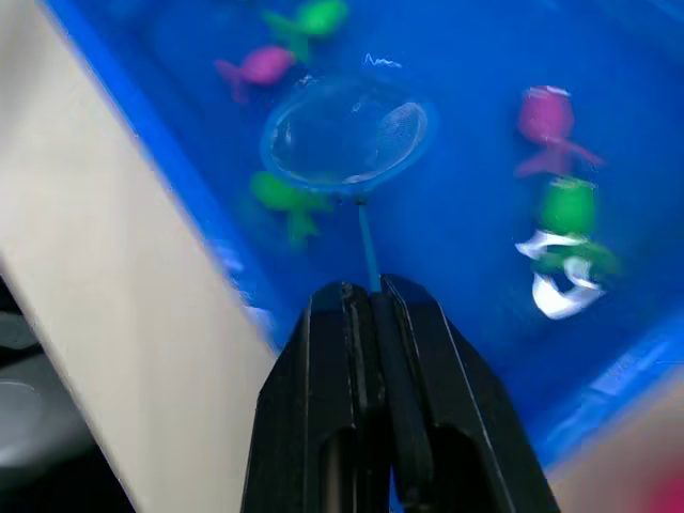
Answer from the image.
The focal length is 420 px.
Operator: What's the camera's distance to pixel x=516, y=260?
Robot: about 16.0 cm
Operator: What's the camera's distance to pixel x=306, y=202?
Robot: about 17.6 cm
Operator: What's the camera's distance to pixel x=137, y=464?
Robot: about 20.6 cm
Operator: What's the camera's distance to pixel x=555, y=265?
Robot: about 15.6 cm
